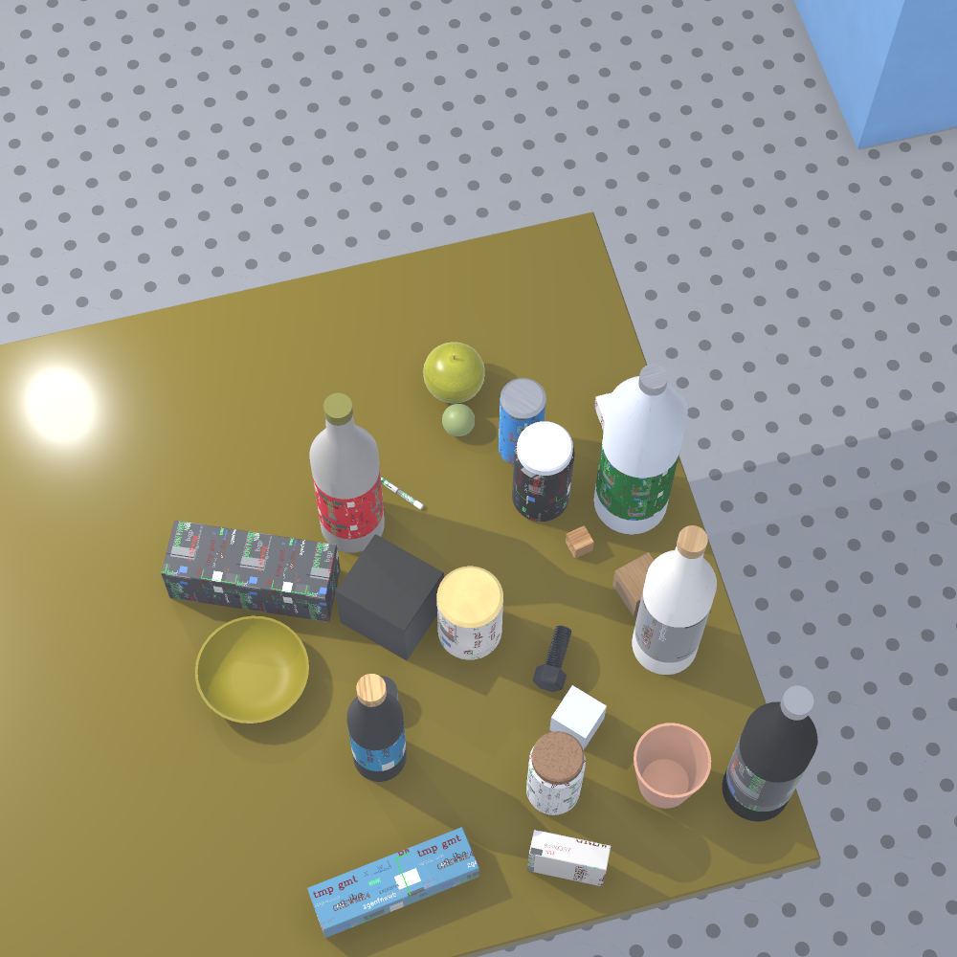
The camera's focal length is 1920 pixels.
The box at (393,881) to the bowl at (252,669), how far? 1.0 feet
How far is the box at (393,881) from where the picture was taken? 6.8 feet
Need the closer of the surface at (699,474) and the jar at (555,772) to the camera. The jar at (555,772)
